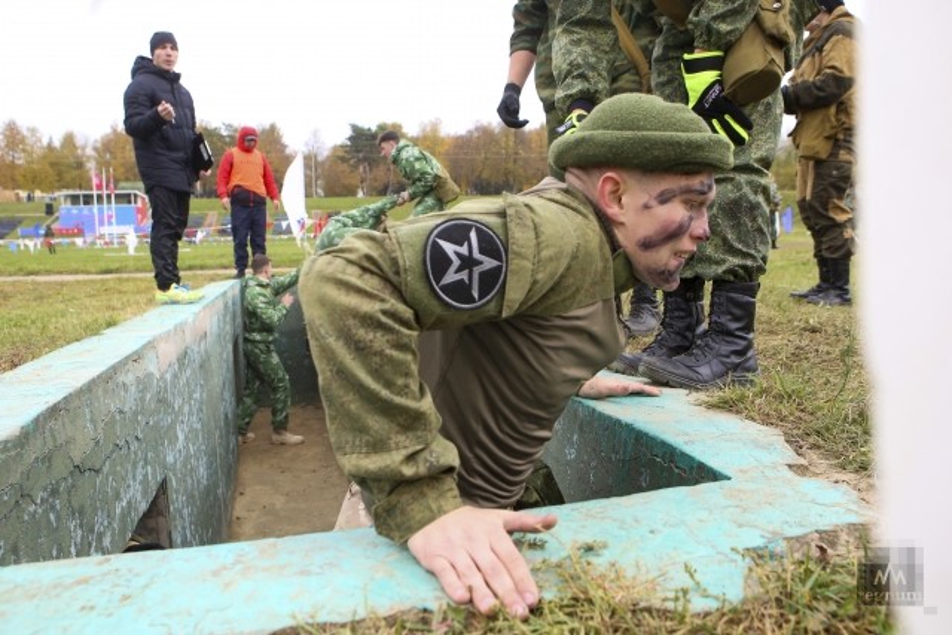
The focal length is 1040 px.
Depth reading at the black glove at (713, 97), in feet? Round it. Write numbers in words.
eight feet

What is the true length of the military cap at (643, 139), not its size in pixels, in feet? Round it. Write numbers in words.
one foot

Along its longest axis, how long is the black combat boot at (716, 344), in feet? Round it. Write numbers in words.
one foot

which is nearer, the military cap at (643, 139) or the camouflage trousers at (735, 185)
the military cap

